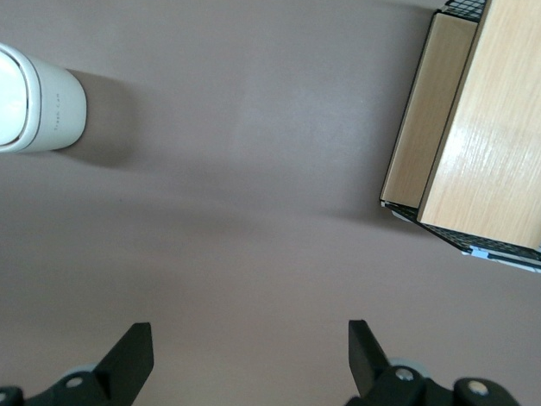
distance camera the surface at x=246, y=145
a) 12.5 inches b) 21.0 inches
b
i need the depth for the surface at x=217, y=399
a) 39.7 inches b) 64.7 inches c) 105.3 inches d) 24.4 inches
d
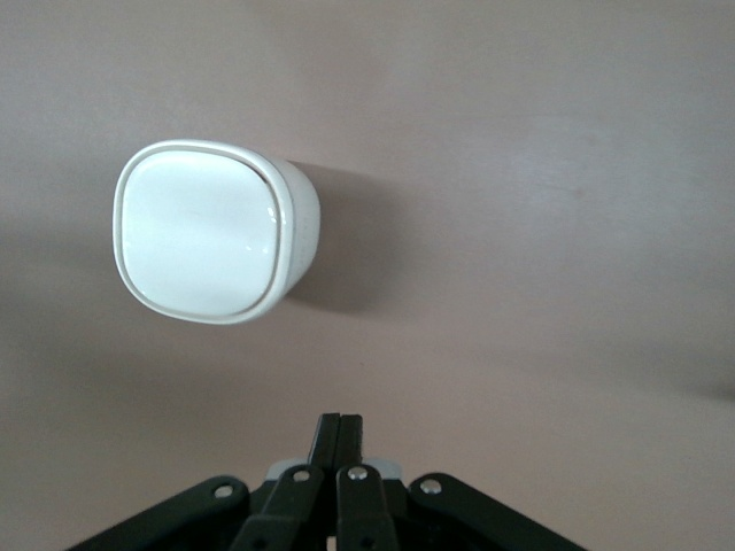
distance camera the surface at x=295, y=361
a) 18.5 inches b) 26.4 inches
a
i need the depth for the surface at x=186, y=66
a) 55.2 inches b) 37.0 inches c) 24.8 inches d) 16.6 inches
d
